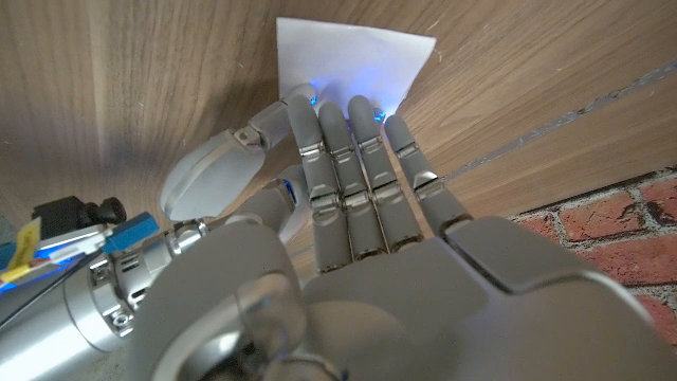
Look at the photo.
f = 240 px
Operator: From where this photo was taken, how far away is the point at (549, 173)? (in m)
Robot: 0.332
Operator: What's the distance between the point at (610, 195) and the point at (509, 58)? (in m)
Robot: 0.388
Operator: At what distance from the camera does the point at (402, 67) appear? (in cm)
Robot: 17.3
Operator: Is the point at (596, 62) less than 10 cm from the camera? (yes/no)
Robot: No
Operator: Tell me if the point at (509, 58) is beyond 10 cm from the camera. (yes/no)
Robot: Yes
